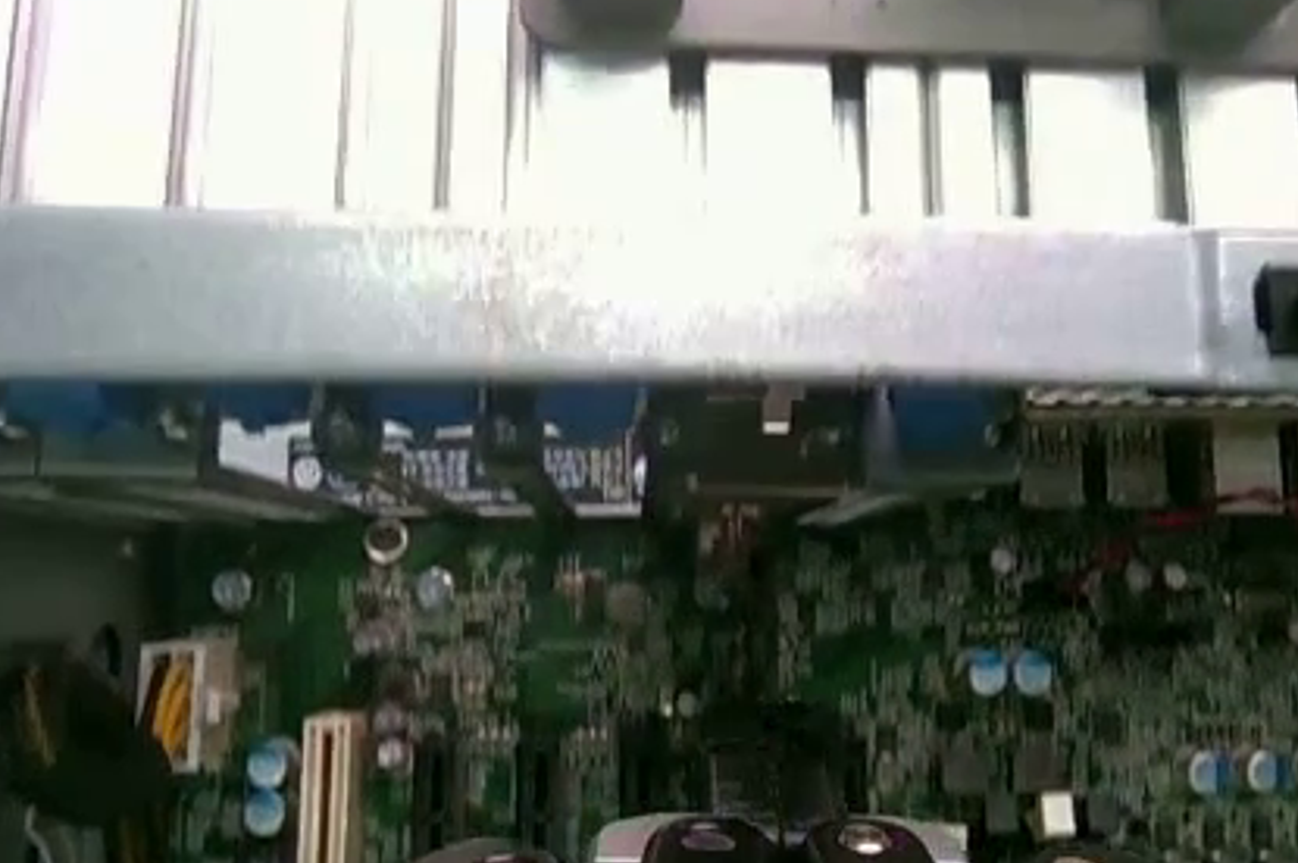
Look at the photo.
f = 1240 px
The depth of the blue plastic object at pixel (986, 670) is 25.1 cm.
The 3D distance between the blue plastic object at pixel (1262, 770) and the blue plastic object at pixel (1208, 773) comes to 1.2 cm.
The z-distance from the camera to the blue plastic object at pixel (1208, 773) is 24.8 cm.
